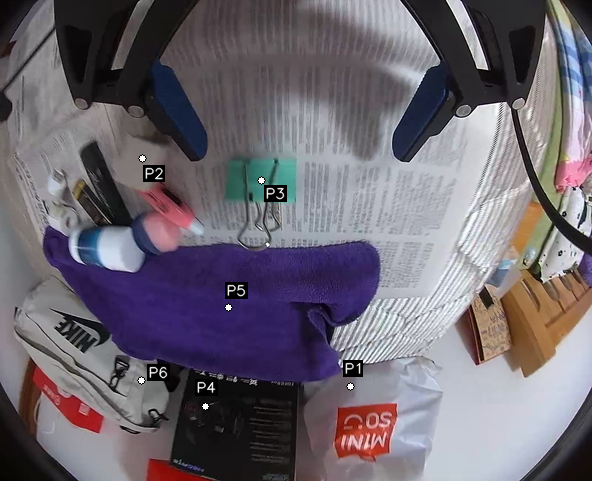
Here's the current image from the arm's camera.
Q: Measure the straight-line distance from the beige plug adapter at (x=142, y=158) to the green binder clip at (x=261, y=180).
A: 72 millimetres
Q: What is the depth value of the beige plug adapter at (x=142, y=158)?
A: 103 millimetres
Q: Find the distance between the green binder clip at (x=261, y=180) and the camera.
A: 126 millimetres
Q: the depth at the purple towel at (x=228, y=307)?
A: 211 millimetres
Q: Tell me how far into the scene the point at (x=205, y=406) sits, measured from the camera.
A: 276 millimetres
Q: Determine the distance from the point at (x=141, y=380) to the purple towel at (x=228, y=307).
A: 282 millimetres
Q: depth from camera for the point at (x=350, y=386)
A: 275 millimetres
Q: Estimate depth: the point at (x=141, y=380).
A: 252 millimetres
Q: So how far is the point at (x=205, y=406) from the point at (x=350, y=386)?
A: 252 millimetres
